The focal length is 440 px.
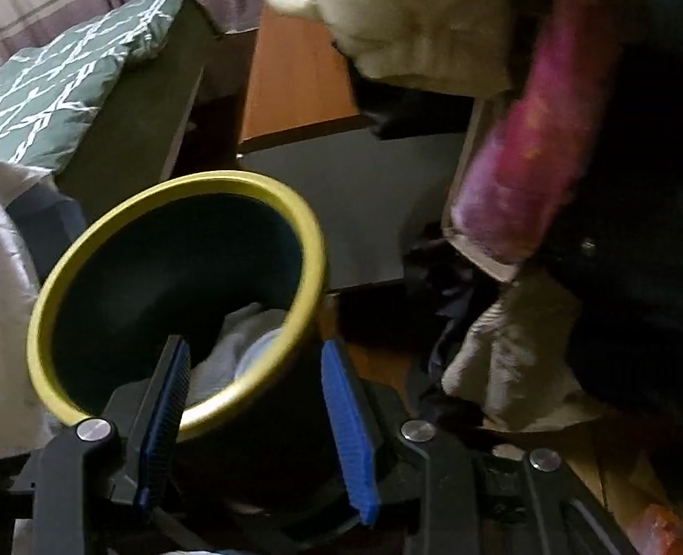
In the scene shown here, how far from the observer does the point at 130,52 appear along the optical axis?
1.081 m

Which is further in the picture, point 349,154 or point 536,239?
point 349,154

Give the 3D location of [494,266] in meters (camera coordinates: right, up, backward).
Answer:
(0.109, 0.006, -0.295)

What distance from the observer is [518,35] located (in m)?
0.182

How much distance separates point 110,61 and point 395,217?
938mm

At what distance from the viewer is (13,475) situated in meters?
0.062

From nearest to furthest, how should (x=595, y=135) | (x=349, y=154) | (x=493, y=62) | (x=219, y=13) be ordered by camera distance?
(x=595, y=135), (x=493, y=62), (x=349, y=154), (x=219, y=13)

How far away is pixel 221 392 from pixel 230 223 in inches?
7.33

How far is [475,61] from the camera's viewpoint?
189 mm

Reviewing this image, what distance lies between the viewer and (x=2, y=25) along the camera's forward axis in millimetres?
2059

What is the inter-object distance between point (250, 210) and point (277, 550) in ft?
2.136

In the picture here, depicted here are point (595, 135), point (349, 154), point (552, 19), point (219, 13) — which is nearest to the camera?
point (552, 19)

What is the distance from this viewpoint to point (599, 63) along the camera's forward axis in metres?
0.130

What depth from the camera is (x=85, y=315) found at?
0.321 metres

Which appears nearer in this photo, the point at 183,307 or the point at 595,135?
the point at 595,135

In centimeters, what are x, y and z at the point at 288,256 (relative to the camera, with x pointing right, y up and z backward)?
(-4.4, 1.7, -35.4)

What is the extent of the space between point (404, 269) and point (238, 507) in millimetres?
488

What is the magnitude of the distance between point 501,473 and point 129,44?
144.5 centimetres

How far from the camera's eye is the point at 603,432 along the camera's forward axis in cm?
52.4

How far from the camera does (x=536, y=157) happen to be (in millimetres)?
167

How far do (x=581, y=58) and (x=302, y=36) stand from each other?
0.850 m

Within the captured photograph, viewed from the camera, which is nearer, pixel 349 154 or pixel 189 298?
pixel 189 298

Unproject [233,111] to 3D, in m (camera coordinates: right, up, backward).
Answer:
(-0.503, 0.799, -1.929)
